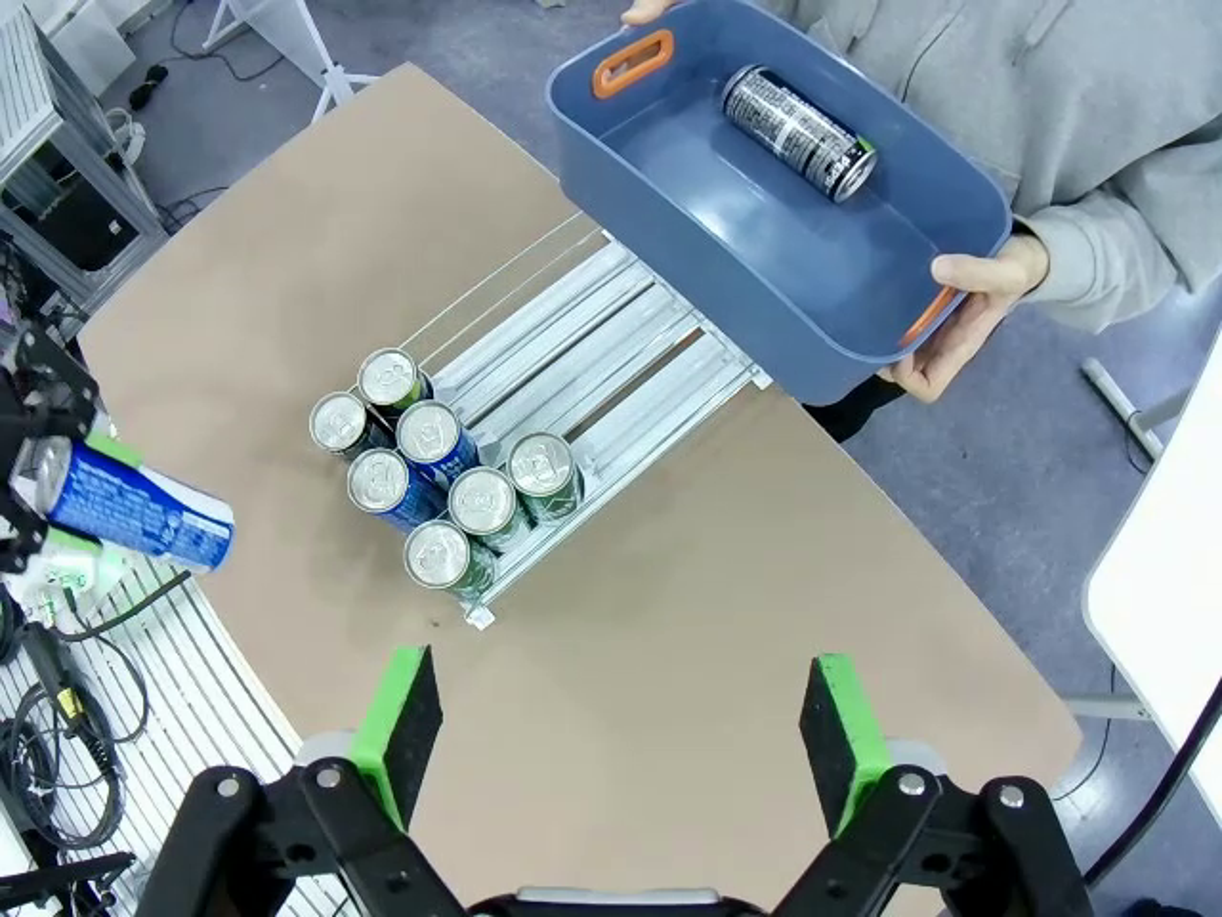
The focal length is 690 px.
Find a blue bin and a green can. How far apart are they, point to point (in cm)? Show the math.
Blue bin: at (821, 285), depth: about 46.4 cm
Green can: at (545, 472), depth: about 51.4 cm
Offset across the image: about 24.1 cm
Depth offset = 51.4 - 46.4 = 5.0 cm
Total distance = sqrt(offset across the image^2 + depth offset^2) = sqrt(24.1^2 + 5.0^2) = 24.6 cm
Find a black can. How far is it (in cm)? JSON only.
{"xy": [760, 104], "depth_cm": 44.7}
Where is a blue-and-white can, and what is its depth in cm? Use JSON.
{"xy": [96, 491], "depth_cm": 30.9}
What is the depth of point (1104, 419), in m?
1.636
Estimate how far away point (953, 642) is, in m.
0.617
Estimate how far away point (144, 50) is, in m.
1.959
